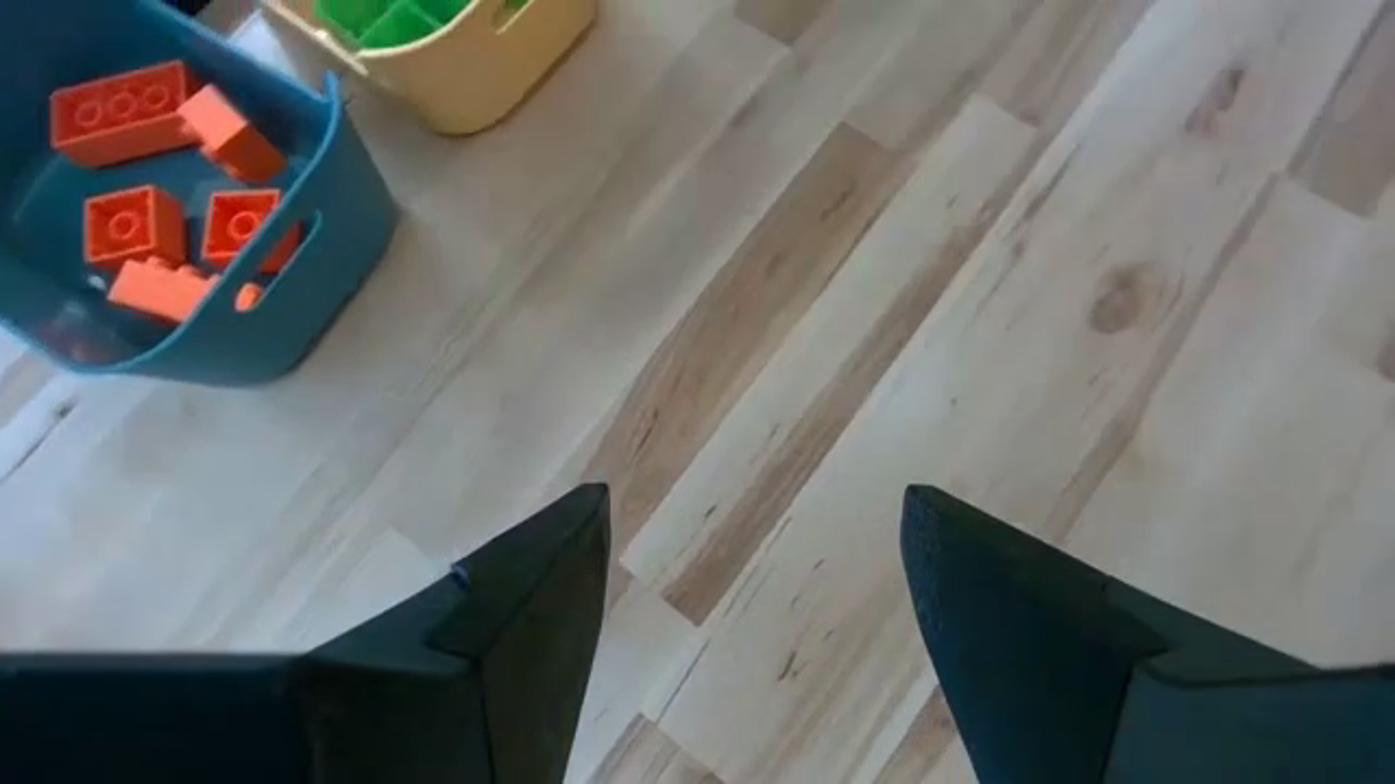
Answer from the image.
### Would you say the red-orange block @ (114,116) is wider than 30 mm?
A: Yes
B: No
A

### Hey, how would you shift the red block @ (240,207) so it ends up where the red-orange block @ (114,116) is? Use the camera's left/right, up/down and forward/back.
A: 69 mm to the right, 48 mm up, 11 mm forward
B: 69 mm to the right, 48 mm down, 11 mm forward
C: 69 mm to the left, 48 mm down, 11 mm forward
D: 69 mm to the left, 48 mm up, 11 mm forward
D

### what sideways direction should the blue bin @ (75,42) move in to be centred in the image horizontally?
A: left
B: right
B

